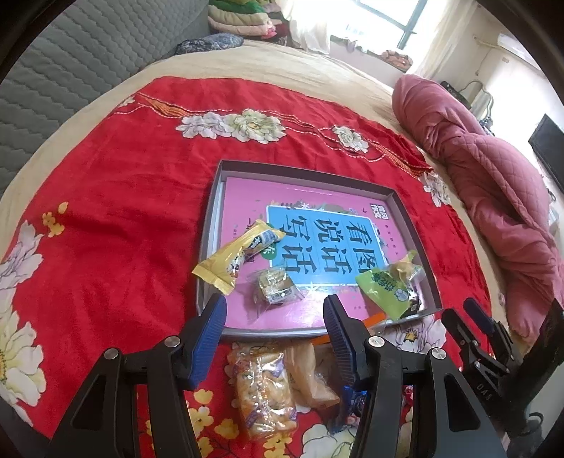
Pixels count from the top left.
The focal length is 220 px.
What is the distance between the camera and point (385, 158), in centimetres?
45.6 cm
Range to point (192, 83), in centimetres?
45.4 cm
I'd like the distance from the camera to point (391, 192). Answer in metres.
0.361 m
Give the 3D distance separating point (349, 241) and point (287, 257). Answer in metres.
0.097 m
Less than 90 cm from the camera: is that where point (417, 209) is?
Yes
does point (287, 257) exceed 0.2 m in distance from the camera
Yes
